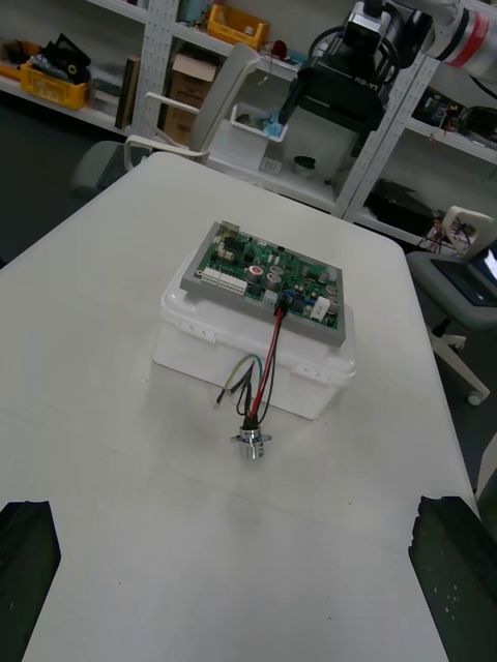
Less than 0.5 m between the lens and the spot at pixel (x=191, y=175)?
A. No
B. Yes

A

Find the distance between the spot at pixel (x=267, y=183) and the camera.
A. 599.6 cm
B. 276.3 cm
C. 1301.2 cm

B

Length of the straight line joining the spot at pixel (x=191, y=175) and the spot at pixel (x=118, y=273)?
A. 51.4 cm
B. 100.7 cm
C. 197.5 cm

A

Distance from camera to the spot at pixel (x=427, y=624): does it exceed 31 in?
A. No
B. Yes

A

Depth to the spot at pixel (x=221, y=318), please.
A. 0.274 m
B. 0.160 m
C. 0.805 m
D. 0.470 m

D

